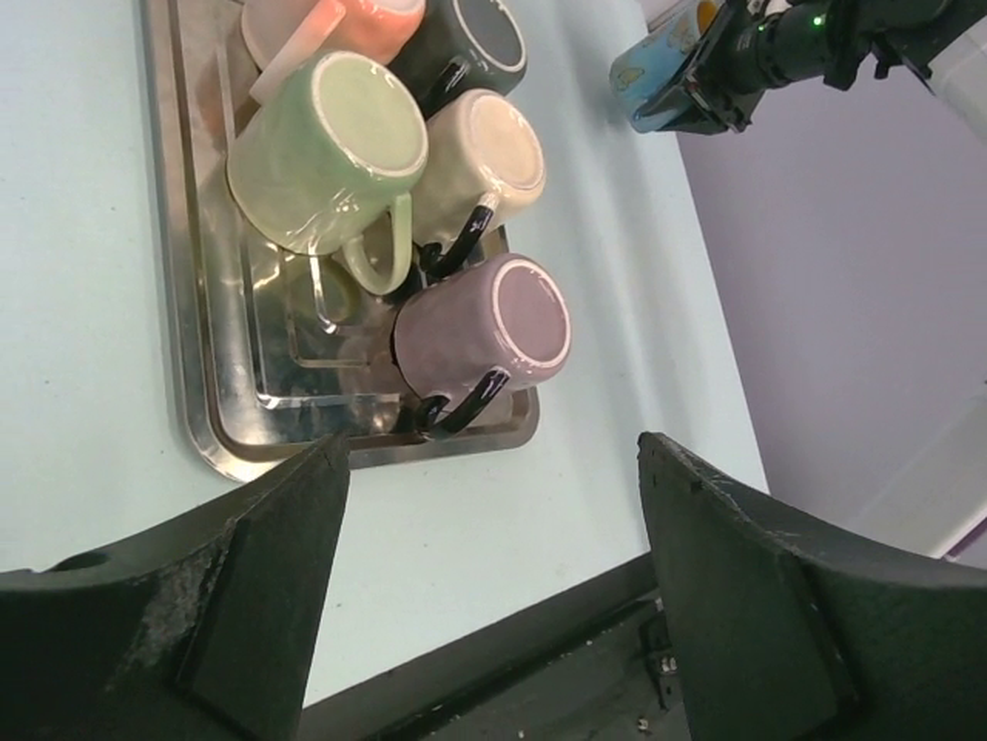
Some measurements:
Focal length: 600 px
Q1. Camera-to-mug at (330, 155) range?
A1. 30 cm

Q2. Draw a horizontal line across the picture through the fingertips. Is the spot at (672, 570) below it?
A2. yes

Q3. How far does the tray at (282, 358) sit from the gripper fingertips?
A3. 23 cm

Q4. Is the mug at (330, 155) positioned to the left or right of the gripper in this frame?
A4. left

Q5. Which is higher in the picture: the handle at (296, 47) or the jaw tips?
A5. the handle at (296, 47)

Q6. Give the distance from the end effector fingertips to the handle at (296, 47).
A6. 29 cm

